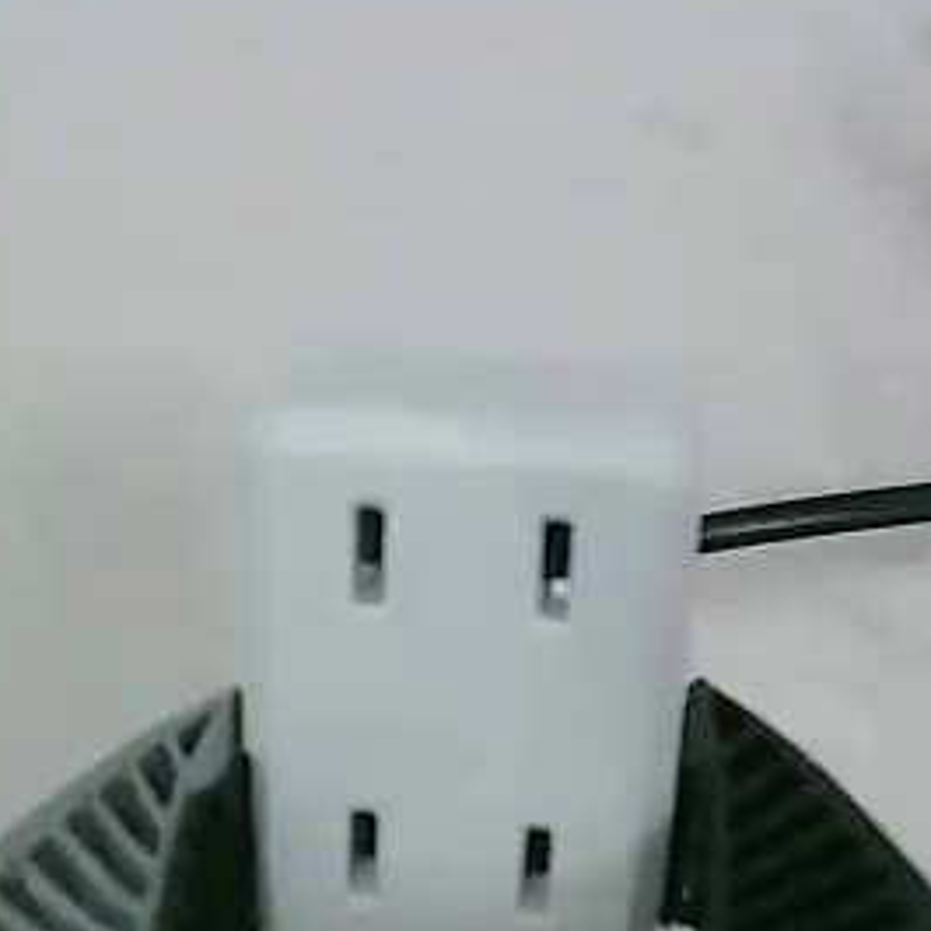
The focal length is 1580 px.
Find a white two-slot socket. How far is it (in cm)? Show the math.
Position in the image: (467, 526)
Endpoints: (249, 724), (676, 731)
Size in pixels = √((676 - 249)² + (731 - 724)²) = 427 px
Real size ≈ 3.1 cm
Depth = focal length × real size / size in pixels = 1580 × 3.1 / 427 = 11.5 cm
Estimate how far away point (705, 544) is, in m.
0.214
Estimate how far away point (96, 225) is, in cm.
23.1
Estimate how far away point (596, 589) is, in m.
0.110
